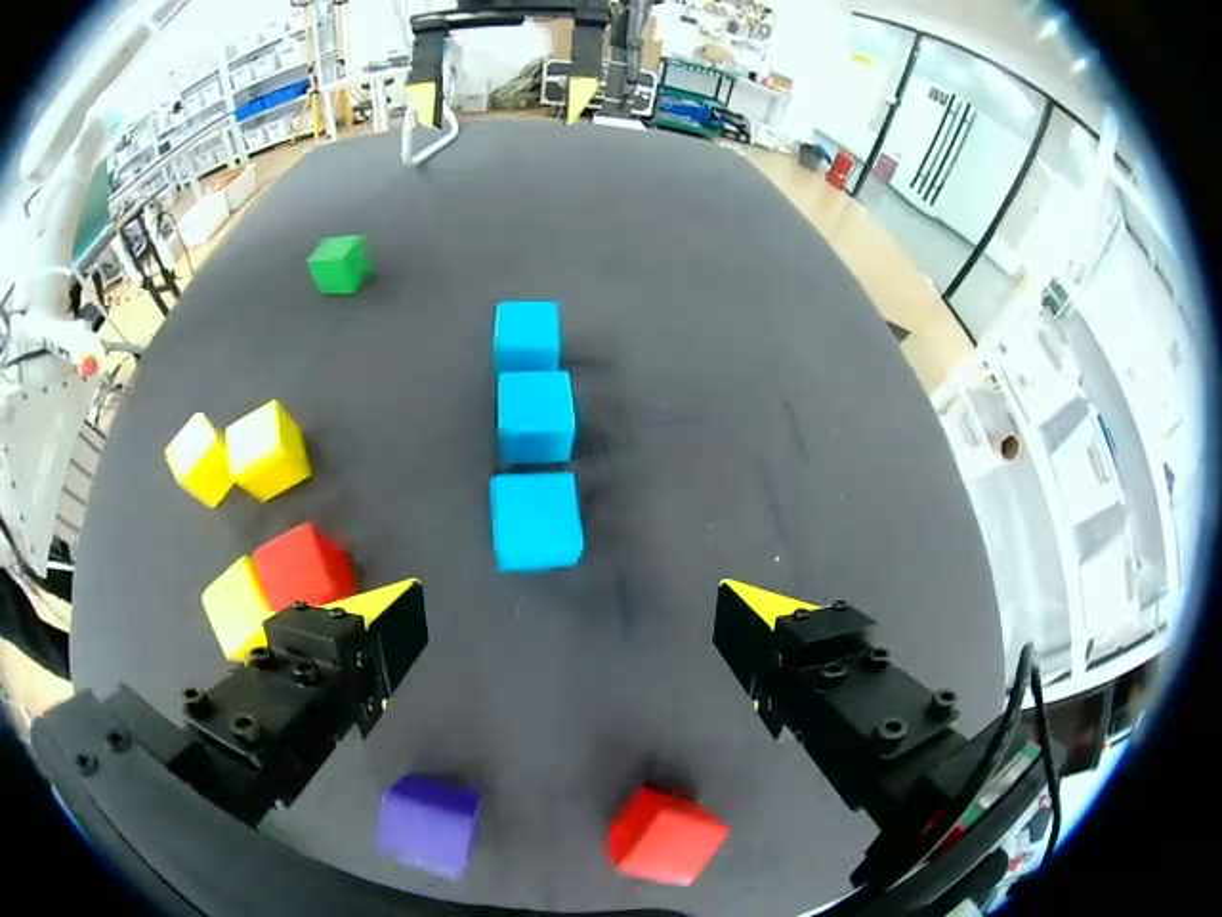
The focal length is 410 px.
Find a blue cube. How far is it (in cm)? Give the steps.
Pixel: (537, 514)
Edge pixels: (532, 474), (540, 569)
Apparent size = √((540 − 532)² + (569 − 474)²) = 95 px
Actual size ≈ 3.4 cm
Distance = focal length × actual size ÷ apparent size = 410 × 3.4 ÷ 95 = 14.7 cm
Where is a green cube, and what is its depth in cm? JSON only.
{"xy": [340, 266], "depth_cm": 20.4}
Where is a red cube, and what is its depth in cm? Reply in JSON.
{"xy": [302, 564], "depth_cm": 11.3}
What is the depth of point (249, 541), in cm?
13.7
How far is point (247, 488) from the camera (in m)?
0.135
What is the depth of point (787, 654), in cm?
6.9
